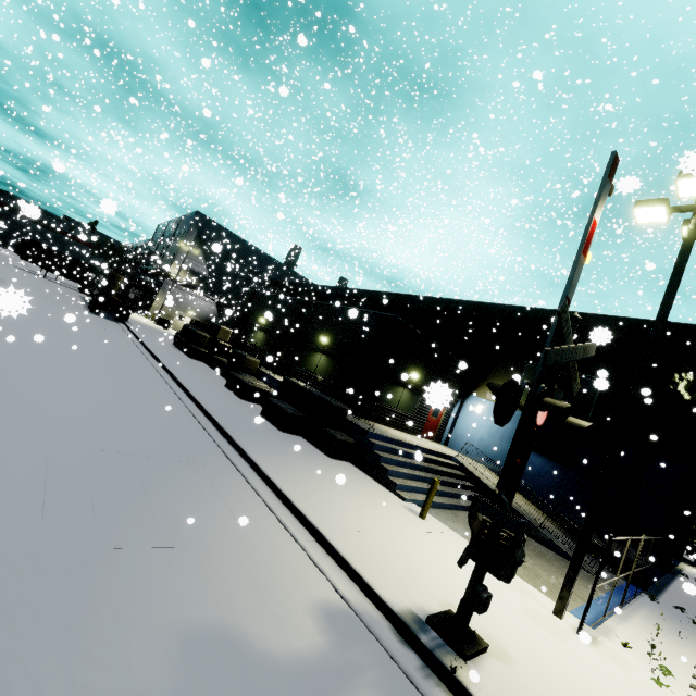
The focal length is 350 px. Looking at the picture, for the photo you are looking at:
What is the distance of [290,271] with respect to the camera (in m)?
54.0

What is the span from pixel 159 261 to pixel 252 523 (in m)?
10.2

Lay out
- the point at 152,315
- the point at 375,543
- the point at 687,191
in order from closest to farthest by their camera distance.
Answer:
1. the point at 375,543
2. the point at 687,191
3. the point at 152,315

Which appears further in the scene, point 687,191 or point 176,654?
point 687,191

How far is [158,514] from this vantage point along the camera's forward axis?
18.0 ft

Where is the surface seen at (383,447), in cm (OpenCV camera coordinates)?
(131, 369, 1291)

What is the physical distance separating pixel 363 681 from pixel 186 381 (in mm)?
13689

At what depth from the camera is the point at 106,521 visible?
4.85 m

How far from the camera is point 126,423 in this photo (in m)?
8.58

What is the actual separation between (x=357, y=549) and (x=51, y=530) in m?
4.69

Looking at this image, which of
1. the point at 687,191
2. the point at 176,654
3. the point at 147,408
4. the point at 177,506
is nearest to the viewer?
the point at 176,654

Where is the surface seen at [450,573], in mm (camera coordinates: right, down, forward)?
(2134, 4686, 7227)

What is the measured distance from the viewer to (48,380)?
30.5 feet

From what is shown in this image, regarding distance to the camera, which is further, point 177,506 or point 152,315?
point 152,315

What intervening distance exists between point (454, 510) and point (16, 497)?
1257cm

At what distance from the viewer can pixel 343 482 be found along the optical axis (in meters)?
3.10

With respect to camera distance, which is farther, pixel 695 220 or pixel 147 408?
pixel 147 408

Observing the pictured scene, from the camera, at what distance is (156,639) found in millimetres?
3473

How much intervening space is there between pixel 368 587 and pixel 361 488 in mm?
4908

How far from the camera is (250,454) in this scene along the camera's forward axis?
9.23 metres

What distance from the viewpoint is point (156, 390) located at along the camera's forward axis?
12727 mm

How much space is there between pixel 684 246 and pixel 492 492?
11.5m

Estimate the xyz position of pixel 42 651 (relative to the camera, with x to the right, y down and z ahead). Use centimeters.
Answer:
(-259, 258, 295)
